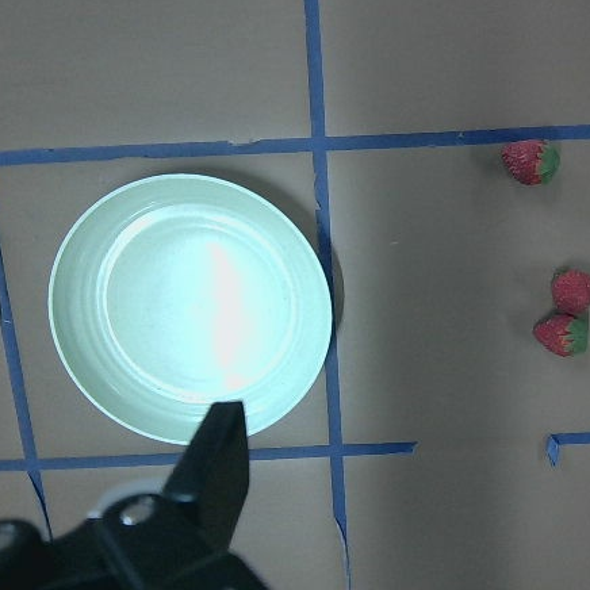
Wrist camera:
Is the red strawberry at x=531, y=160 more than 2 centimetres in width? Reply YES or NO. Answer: YES
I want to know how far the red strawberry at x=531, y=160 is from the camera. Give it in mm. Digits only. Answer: 419
